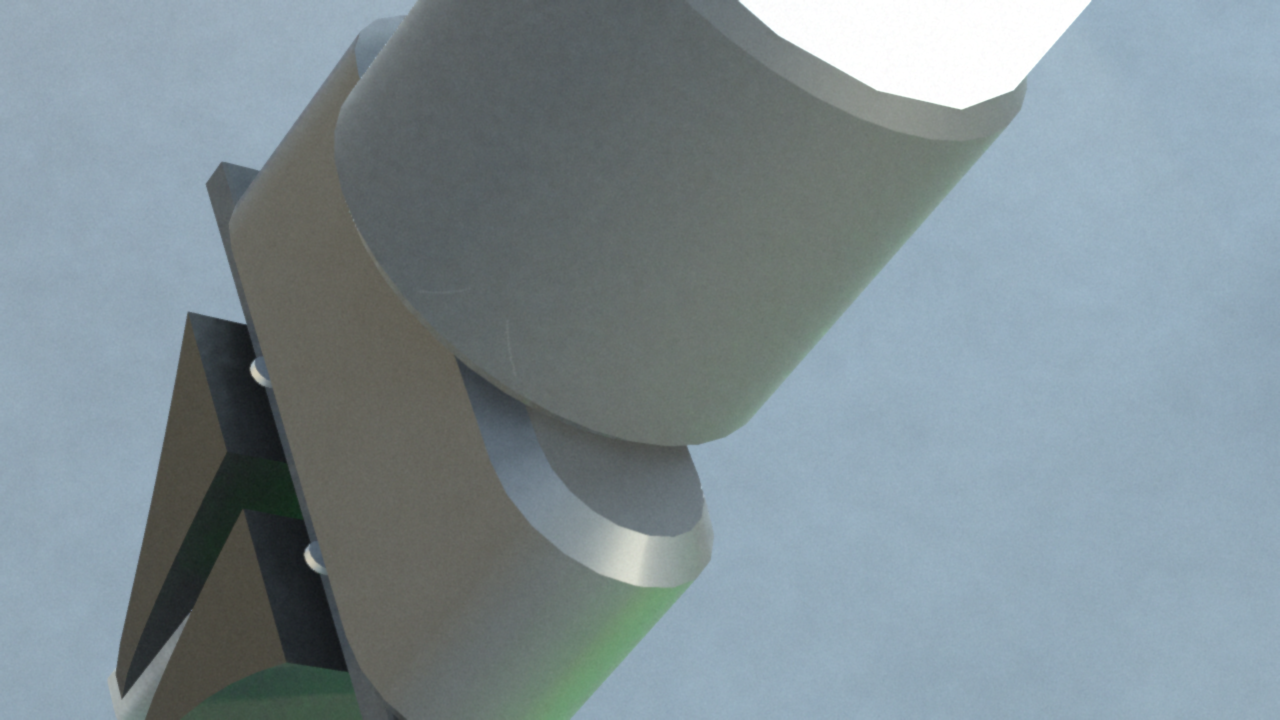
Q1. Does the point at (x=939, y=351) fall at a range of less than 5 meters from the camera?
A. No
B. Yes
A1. B

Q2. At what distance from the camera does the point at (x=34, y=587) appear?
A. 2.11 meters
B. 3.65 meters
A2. A

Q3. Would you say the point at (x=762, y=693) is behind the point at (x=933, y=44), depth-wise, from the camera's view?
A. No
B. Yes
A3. B

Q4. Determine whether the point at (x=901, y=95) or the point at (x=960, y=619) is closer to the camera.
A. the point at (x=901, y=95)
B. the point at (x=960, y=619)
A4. A

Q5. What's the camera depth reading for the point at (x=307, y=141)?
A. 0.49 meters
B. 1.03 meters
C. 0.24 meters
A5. A

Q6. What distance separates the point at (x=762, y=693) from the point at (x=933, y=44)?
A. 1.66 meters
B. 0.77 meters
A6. A

